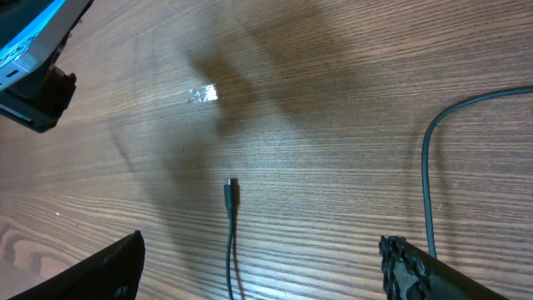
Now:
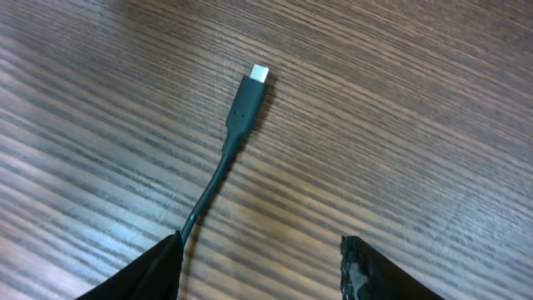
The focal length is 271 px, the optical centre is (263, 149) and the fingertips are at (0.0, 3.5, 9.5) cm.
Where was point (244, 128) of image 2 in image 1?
[231, 205]
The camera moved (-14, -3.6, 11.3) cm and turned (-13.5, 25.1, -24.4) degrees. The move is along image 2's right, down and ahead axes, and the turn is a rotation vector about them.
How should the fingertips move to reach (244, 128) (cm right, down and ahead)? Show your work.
Match in image 1: (231, 205)
Lens distortion: small
With the camera's turn undone = (231, 205) rotated by (13.5, -25.1, 24.4) degrees = (89, 96)
Parallax in x = 89 − 244 = -155 px
Pixels from centre = 89 − 263 = -174 px
Depth = (focal length × move right − pixels from centre × move ahead) ÷ parallax = (271 × (-14) − (-174) × 11.3) ÷ (-155) = (-3794 − (-1966.2)) ÷ (-155) = -1827.8 ÷ (-155) = 11.8 cm
Right of the camera = (x − centre x) × depth ÷ focal length = (244 − 263) × 11.8 ÷ 271 = -0.8 cm
Down from the camera = (y − centre y) × depth ÷ focal length = (128 − 149) × 11.8 ÷ 271 = -0.9 cm
From the fingertips = (right, down, depth) − fingertips = (-0.8, -0.9, 11.8) − (0.0, 3.5, 9.5) = (-0.8, -4.4, 2.3) cm
Would the fingertips close on that exact spot? no
